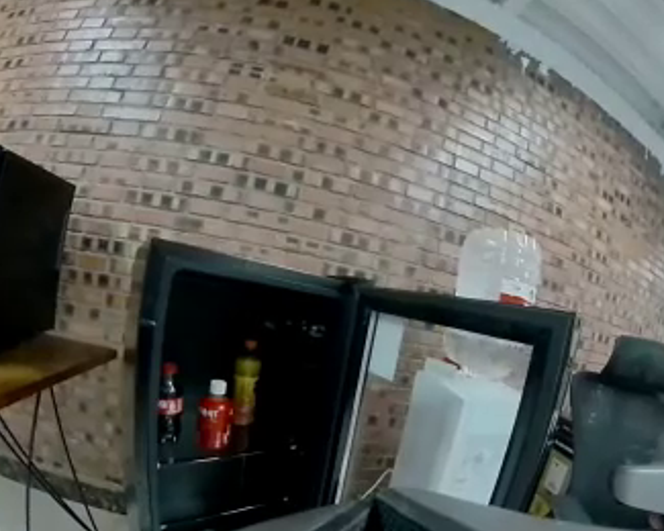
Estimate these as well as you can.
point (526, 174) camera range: 50.3 in
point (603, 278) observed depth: 52.8 in
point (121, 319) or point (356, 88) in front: point (121, 319)
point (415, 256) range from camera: 46.0 in
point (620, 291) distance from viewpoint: 53.7 in
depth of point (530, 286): 30.5 in
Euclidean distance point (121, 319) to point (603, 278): 89.3 in
